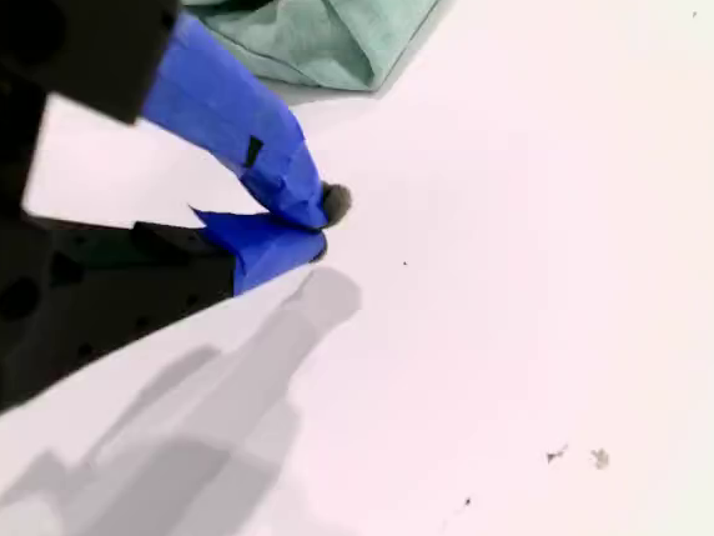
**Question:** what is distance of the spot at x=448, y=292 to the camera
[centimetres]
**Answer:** About 15.2 cm

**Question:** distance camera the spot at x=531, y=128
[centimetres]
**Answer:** About 19.2 cm

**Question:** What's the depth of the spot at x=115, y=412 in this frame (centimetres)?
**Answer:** About 15.9 cm

